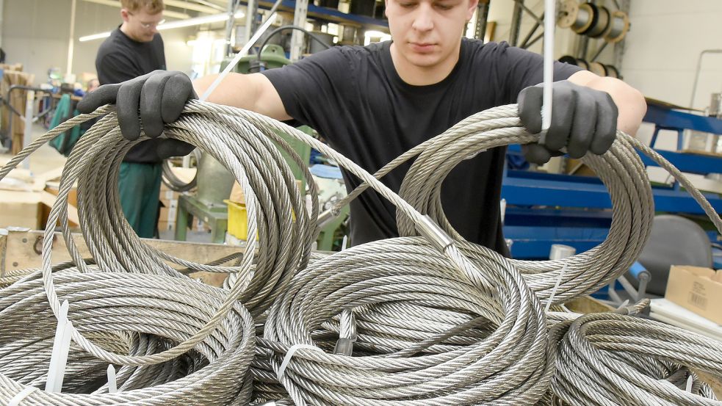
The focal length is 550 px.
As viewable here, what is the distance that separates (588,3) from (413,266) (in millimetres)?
5193

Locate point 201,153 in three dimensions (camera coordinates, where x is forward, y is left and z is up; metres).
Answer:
(3.17, 0.93, 0.29)

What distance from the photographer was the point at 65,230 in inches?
38.4

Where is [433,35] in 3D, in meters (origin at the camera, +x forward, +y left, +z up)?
(1.29, -0.17, 0.40)

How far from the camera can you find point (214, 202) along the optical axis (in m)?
3.11

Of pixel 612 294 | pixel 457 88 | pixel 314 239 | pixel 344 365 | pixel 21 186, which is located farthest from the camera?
pixel 21 186

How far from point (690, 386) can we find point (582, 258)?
0.30 meters

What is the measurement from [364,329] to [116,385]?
16.3 inches

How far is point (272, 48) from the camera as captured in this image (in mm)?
3441

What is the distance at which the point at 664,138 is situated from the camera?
216 inches

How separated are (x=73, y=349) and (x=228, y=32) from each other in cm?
383

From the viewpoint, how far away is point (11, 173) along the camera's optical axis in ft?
10.9

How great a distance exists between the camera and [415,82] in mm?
1436

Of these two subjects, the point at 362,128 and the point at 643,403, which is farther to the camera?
the point at 362,128

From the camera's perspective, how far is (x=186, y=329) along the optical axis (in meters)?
0.83

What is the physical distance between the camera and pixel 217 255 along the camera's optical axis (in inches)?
61.7

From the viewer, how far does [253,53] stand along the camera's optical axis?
369 cm

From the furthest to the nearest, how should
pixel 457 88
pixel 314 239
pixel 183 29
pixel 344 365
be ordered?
pixel 183 29 → pixel 457 88 → pixel 314 239 → pixel 344 365

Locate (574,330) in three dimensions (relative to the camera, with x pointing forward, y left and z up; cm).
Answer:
(93, -37, -22)

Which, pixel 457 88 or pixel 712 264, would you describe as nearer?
pixel 457 88

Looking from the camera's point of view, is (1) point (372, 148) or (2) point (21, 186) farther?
(2) point (21, 186)

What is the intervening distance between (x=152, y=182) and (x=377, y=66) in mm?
1738

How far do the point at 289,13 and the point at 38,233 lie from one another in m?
3.85
